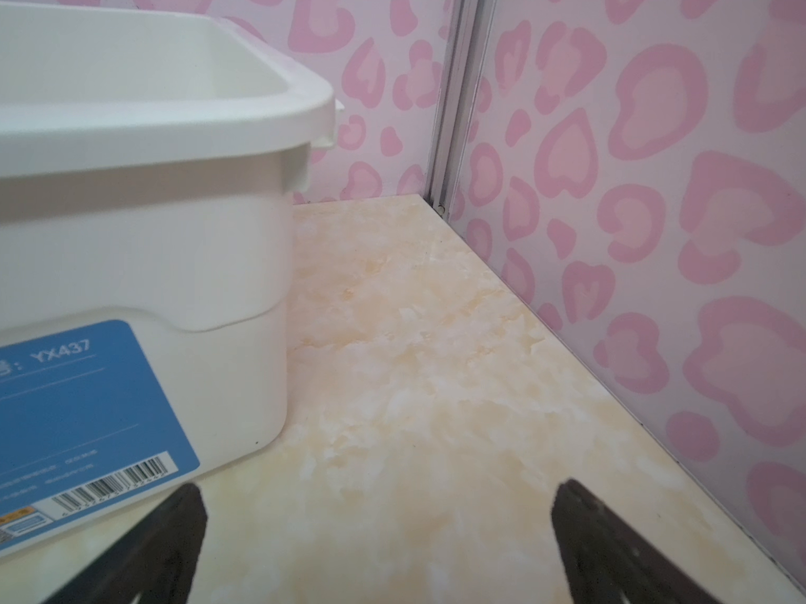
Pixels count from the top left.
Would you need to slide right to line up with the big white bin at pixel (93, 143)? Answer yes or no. no
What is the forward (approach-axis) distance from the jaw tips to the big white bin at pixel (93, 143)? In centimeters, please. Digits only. 1.3
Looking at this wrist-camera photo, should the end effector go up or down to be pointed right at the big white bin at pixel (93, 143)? up
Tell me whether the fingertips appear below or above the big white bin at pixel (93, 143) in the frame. below
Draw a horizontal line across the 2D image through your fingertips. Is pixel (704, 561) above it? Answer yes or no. no
